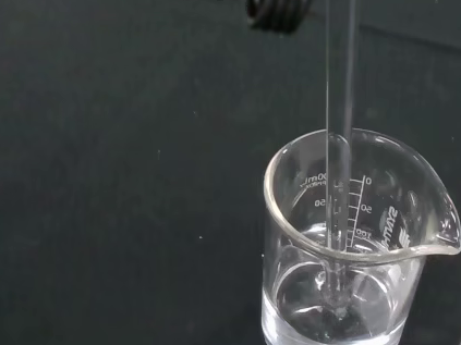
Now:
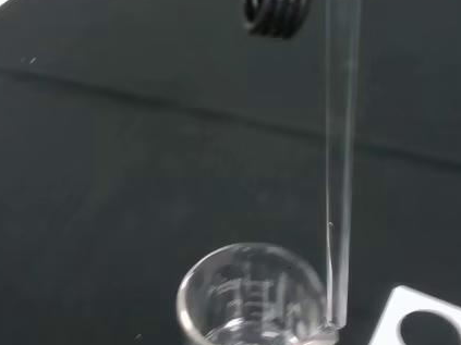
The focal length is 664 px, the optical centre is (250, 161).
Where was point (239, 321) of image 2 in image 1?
[326, 226]
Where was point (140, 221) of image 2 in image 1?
[202, 117]
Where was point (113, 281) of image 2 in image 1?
[172, 178]
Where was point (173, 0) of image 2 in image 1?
out of view
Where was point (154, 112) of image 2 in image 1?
[218, 2]
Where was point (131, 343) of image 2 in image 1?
[191, 246]
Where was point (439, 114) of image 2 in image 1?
out of view
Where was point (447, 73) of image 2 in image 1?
out of view
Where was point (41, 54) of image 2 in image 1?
out of view
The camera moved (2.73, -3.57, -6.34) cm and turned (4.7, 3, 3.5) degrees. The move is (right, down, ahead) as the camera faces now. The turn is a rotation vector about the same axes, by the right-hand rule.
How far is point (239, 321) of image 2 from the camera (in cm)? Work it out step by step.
Same point in image 1: (326, 226)
Lens distortion: small
With the camera's turn undone = (326, 226) rotated by (-4.7, -3, -3.5) degrees = (297, 277)
Disparity in x = 297 - 239 = 58 px
Pixels from centre = 297 - 250 = 47 px
Depth = (focal length × move right - pixels from centre × move ahead) / disparity = (664 × 2.73 - 47 × (-6.34)) / 58 = (1812.72 - (-297.98)) / 58 = 2110.7 / 58 = 36.4 cm
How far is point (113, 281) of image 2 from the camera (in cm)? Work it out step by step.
Same point in image 1: (172, 178)
Lens distortion: small
With the camera's turn undone = (172, 178) rotated by (-4.7, -3, -3.5) degrees = (139, 239)
Disparity in y = 239 - 281 = -42 px
Pixels from centre = 239 - 161 = 78 px
Depth = (focal length × move down - pixels from centre × move ahead) / disparity = (664 × (-3.57) - 78 × (-6.34)) / (-42) = (-2370.48 - (-494.52)) / (-42) = -1875.96 / (-42) = 44.7 cm
